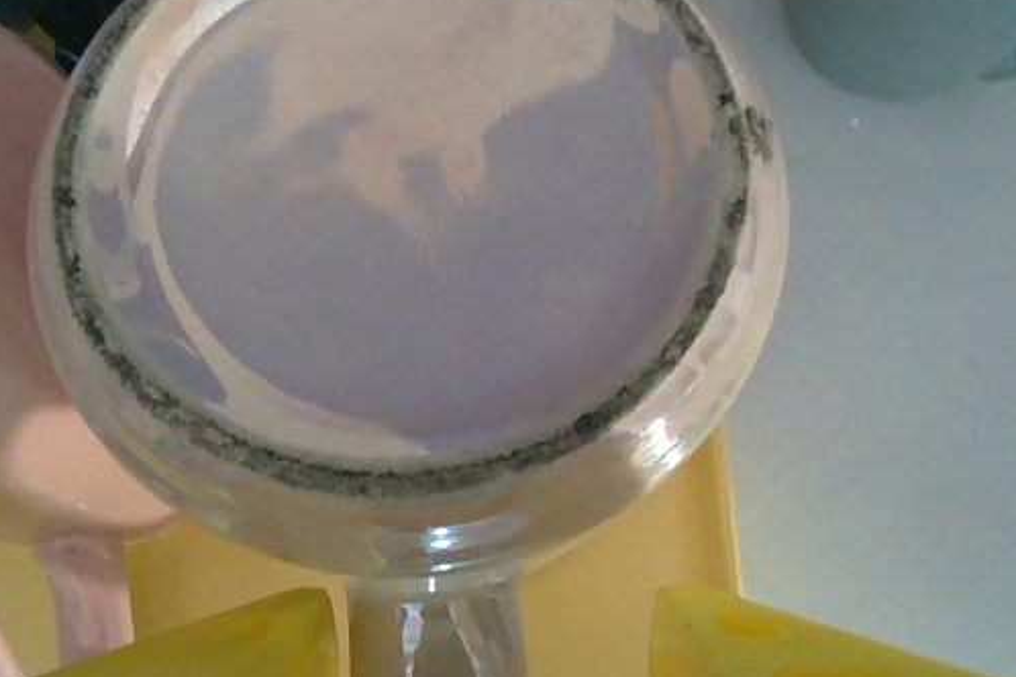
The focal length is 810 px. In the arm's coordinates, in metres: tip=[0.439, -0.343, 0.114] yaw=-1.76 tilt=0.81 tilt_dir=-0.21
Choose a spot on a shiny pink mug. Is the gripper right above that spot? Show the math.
Shiny pink mug: pixel (409, 206)
Where the gripper would land: (493, 627)
Gap right in the picture ≈ -0.008 m
Gap up in the picture ≈ 0.042 m
Picture right, in the arm's axes = (cos(yaw), sin(yaw)) = (cos(-1.76), sin(-1.76)) = (-0.188, -0.982)
Picture up, in the arm's axes = (-sin(yaw), cos(yaw)) = (0.982, -0.188)
Move = gap right × picture right + gap up × picture up = -0.008 × (-0.188, -0.982) + 0.042 × (0.982, -0.188) = (0.043, 0.000) m
New position = tip + move = (0.439, -0.343) + (0.043, 0.000) = (0.482, -0.343) m
Length of the move = √(0.043² + 0.000²) = 0.043 m
Lined up (within 0.02 m)? 0.043 ≥ 0.02, so no
